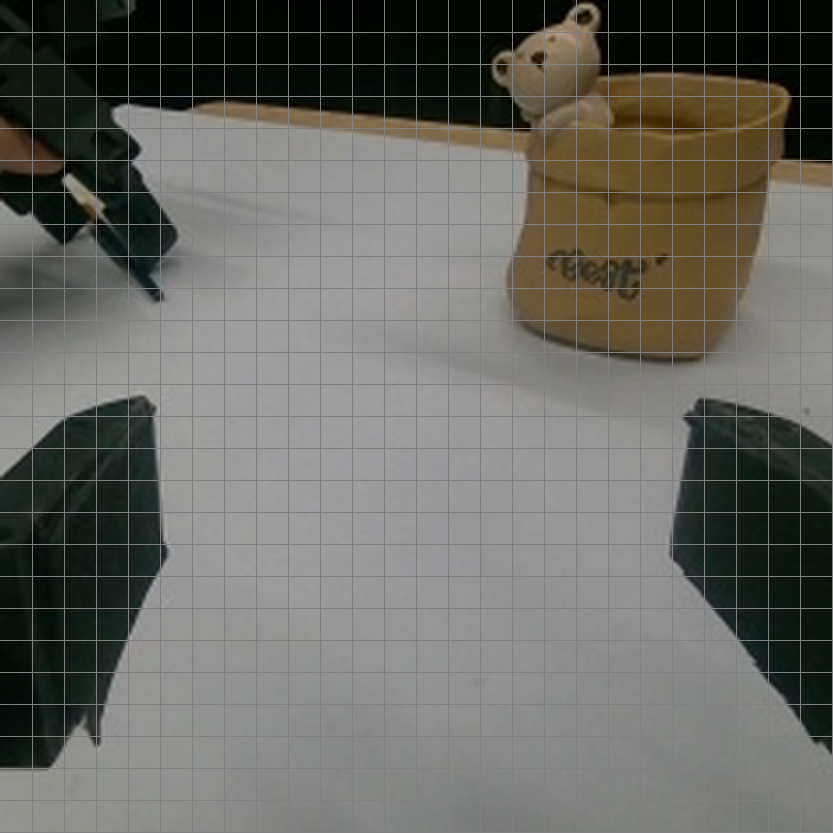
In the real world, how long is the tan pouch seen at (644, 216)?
101 mm
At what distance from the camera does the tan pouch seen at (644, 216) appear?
227 mm
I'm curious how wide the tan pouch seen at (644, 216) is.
72 mm
